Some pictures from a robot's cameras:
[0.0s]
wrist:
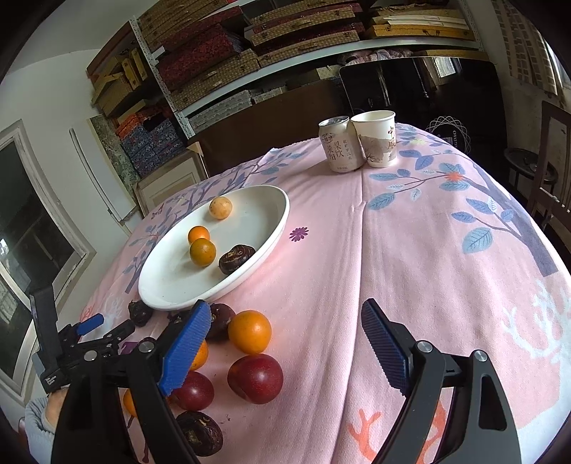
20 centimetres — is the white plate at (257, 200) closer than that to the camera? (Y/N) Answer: N
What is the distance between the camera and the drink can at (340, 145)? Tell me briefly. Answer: About 32.1 centimetres.
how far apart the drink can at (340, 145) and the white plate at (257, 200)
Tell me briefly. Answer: That's roughly 16.4 centimetres.
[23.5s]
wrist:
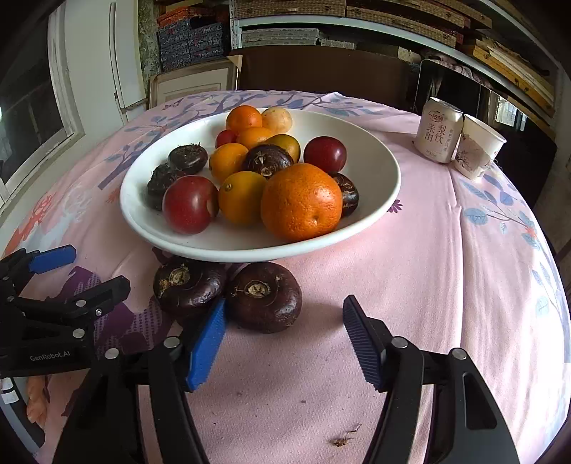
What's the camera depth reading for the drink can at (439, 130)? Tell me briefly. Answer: Around 21.6 centimetres.
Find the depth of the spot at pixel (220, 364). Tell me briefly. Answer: The depth is 10.4 centimetres.
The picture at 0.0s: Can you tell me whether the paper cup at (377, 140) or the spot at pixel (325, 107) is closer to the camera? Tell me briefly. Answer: The paper cup at (377, 140), by the look of it.
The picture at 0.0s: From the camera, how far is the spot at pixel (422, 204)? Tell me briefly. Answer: Roughly 21.7 centimetres.
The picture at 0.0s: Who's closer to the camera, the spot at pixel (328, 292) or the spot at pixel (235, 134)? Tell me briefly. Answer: It's the spot at pixel (328, 292).
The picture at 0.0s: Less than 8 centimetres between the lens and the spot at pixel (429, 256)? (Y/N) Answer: N
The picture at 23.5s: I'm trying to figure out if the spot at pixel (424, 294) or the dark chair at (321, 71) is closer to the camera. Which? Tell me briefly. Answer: The closer one is the spot at pixel (424, 294).
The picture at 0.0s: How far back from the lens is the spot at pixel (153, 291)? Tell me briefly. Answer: Its depth is about 26.6 centimetres.
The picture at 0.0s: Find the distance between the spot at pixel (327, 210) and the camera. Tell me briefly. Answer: It's about 29.1 centimetres away.
